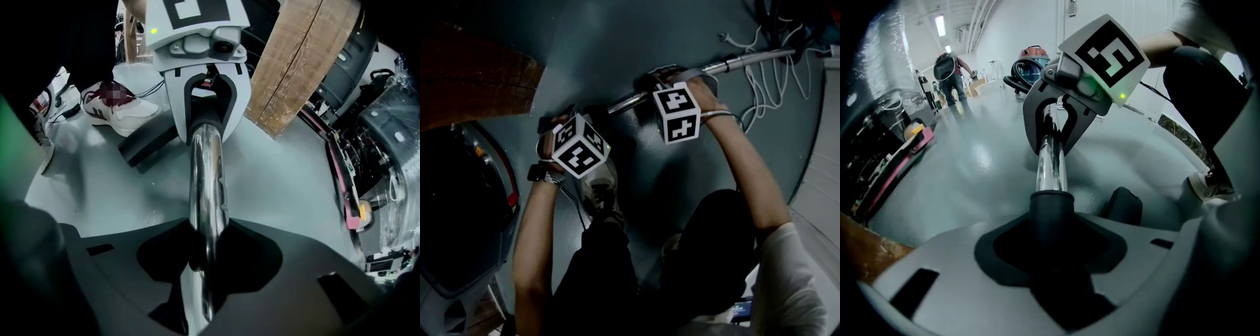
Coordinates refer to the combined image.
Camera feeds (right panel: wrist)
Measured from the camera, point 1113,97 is 87 mm away.
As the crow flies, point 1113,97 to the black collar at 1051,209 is 138 mm.
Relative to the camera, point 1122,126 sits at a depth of 370 mm.
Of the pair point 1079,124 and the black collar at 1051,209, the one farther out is point 1079,124.
